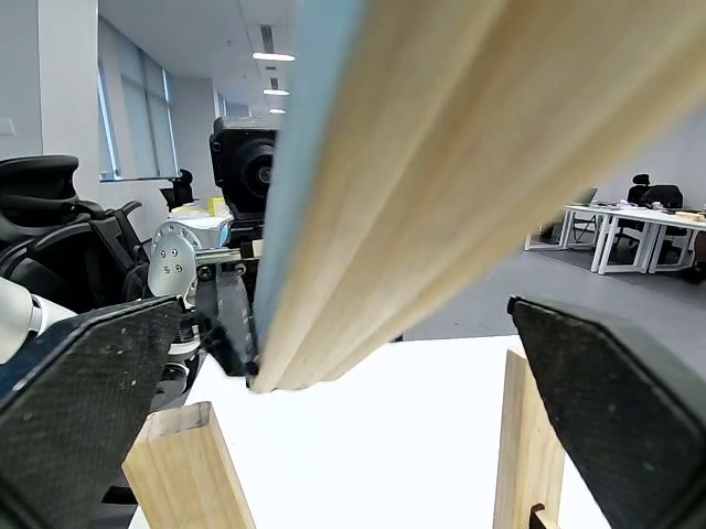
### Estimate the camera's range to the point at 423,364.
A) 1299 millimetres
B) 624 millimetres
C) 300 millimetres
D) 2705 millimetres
B

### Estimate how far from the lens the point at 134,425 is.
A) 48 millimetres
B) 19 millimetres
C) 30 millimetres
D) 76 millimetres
D

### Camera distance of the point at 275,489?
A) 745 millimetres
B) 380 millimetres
B

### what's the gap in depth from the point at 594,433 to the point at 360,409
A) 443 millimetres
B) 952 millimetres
A

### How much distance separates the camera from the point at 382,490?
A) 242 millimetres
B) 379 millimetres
B

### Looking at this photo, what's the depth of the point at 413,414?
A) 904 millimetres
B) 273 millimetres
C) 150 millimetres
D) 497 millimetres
D

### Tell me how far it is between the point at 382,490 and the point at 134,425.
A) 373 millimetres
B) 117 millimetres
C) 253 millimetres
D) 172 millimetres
A

